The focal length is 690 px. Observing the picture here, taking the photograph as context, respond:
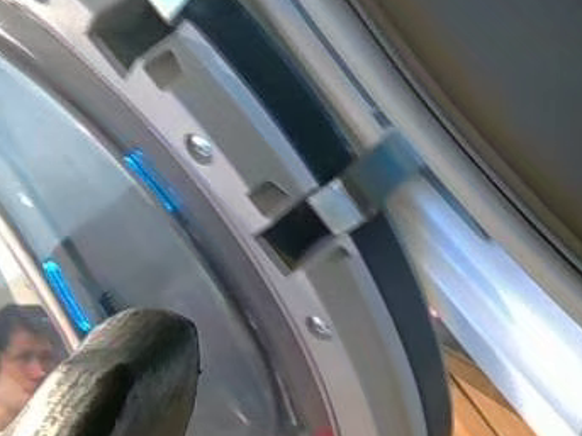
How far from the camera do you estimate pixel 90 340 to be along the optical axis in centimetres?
8.5

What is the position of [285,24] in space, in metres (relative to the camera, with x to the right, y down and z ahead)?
(-0.001, -0.059, 0.216)

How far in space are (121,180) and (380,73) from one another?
0.106 m

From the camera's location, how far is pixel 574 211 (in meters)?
0.189

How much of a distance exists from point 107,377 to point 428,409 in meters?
0.219

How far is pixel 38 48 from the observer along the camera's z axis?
24.7 centimetres

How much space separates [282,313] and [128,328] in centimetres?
17.0

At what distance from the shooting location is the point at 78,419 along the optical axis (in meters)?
0.067

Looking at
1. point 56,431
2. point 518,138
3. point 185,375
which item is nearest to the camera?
point 56,431

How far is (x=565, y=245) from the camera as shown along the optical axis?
18.6 cm

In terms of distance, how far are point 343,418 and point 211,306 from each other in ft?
0.238

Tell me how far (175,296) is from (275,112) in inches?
3.55

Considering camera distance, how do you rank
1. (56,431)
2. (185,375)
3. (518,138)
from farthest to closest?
(518,138) → (185,375) → (56,431)

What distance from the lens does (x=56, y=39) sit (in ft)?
0.784

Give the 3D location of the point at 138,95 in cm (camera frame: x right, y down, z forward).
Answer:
(-4.9, -3.9, 22.8)

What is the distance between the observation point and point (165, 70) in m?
0.219

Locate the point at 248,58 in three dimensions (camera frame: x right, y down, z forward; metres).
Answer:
(-0.013, -0.049, 0.216)

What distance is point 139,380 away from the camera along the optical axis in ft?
0.249

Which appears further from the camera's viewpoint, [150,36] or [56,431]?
[150,36]

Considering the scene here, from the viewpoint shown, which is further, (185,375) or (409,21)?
(409,21)

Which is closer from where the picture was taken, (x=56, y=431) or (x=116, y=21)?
(x=56, y=431)

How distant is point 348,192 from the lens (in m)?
0.221
